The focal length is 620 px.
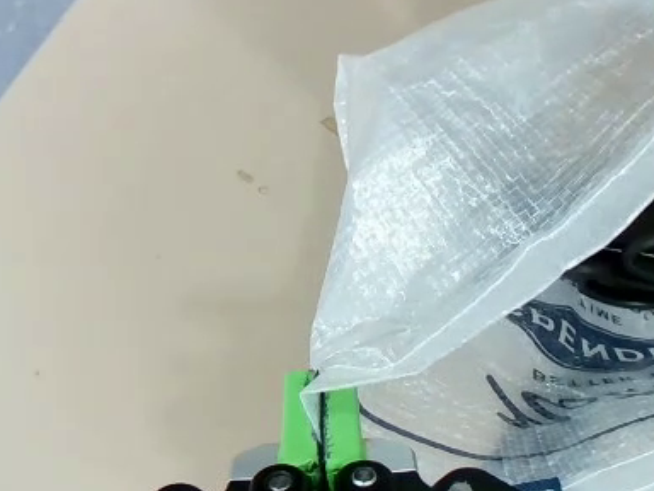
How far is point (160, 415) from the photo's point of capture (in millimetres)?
366

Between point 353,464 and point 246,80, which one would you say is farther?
point 246,80

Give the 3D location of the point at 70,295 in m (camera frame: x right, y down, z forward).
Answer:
(-0.164, 0.032, 0.371)

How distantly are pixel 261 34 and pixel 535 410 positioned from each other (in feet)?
0.877

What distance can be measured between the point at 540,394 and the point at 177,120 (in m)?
0.263

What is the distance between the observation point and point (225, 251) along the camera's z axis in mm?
359

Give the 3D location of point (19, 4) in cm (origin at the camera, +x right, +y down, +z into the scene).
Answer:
(-76.0, -58.9, 131.1)

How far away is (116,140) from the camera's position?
1.198 ft

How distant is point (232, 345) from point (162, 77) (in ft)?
0.550

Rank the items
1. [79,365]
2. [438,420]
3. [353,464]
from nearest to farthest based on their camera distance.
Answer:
1. [353,464]
2. [438,420]
3. [79,365]

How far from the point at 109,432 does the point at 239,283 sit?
133 millimetres

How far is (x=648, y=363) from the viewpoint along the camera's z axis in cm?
29.2

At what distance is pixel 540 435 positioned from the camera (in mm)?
307

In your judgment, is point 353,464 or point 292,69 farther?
point 292,69

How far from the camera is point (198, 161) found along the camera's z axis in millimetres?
360

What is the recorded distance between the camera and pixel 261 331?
1.173 feet

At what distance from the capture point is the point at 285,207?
355 millimetres

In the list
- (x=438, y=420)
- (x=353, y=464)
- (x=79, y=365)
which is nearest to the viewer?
(x=353, y=464)

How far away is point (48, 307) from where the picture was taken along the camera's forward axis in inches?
14.68

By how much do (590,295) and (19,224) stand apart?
350 millimetres

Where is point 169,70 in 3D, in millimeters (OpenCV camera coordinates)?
(-97, -107, 361)

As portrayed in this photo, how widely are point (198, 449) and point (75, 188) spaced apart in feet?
0.590
